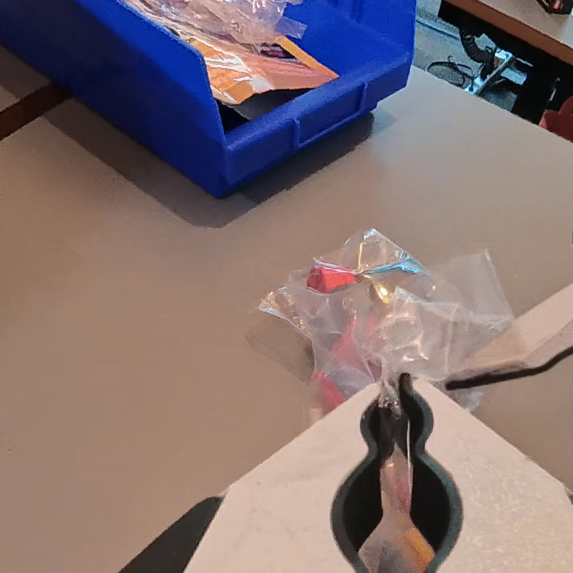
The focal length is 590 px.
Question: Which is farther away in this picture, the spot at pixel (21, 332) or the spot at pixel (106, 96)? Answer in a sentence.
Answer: The more distant is the spot at pixel (106, 96).

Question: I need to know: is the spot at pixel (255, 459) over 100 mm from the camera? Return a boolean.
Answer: true

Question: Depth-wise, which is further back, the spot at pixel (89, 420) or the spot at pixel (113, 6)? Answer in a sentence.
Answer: The spot at pixel (113, 6) is the more distant one.

